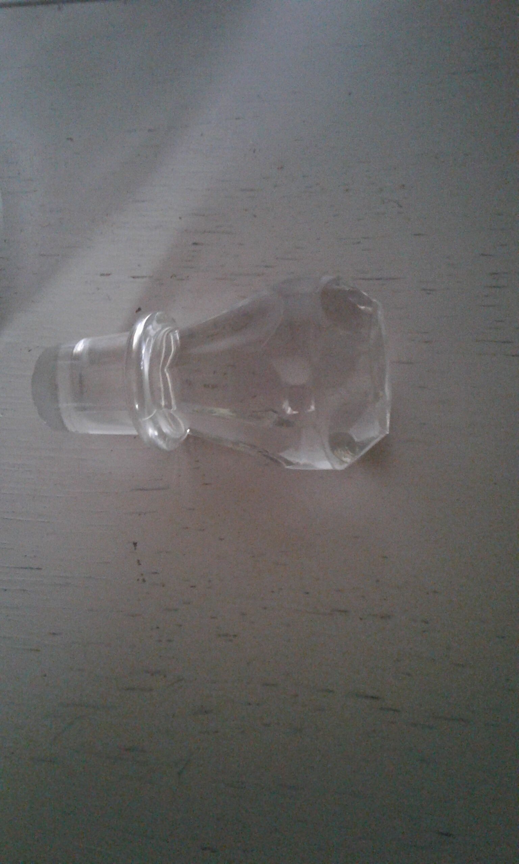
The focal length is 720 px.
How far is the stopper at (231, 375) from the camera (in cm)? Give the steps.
Opposite edges: (31, 380), (389, 380)
Real size ≈ 8.4 cm
Apparent size = 389 - 31 = 358 px
Distance from the camera = focal length × real size / apparent size = 720 × 8.4 / 358 = 16.9 cm
